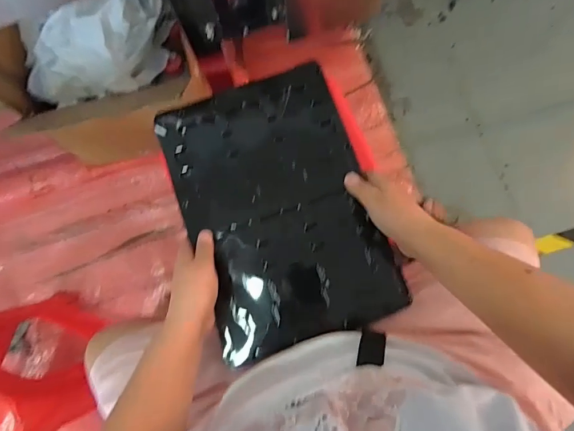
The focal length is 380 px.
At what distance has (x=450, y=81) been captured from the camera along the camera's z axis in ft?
3.396

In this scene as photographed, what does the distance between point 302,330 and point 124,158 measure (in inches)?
30.35

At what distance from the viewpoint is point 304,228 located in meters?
0.473

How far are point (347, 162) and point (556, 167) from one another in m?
0.963

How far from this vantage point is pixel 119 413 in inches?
13.22

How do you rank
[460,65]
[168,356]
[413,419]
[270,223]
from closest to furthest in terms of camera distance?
[413,419], [168,356], [270,223], [460,65]

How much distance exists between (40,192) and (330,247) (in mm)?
900

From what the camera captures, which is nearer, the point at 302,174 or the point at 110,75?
the point at 302,174

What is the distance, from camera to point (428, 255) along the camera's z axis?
15.06 inches

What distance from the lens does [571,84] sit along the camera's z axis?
110.9 cm

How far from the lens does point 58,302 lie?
98.0 cm

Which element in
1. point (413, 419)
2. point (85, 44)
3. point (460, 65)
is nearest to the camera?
point (413, 419)

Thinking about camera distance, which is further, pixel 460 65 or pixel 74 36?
pixel 460 65

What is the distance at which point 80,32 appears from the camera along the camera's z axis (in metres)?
0.746

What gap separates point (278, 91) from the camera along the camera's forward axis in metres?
0.495

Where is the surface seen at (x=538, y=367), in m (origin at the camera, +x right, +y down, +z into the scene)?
(0.208, 0.126, 0.323)

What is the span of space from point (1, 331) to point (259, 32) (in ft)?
3.093

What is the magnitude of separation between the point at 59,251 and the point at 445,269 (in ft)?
3.459

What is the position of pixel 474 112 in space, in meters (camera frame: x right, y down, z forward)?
(0.489, -0.268, 1.015)

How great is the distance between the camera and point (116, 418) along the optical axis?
333mm

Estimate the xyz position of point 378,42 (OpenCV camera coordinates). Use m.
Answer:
(0.268, -0.505, 1.128)

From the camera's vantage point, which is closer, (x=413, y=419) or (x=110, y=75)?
(x=413, y=419)

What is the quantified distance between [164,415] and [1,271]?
1056 mm
